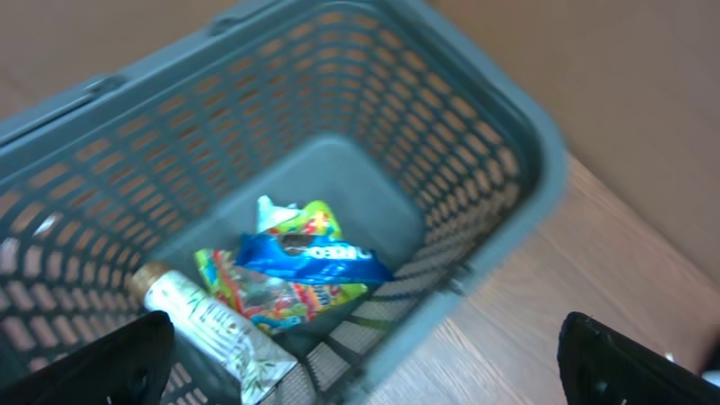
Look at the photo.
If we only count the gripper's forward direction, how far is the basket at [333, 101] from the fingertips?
16.8in.
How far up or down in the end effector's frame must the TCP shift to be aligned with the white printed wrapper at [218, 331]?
9.4in down.
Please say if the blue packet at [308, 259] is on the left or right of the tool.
Left.
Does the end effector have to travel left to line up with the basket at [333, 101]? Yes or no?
Yes.
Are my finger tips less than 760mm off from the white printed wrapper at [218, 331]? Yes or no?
Yes.
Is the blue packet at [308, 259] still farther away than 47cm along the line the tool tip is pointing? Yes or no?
No.
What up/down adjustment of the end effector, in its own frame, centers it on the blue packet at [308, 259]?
6.6in down.
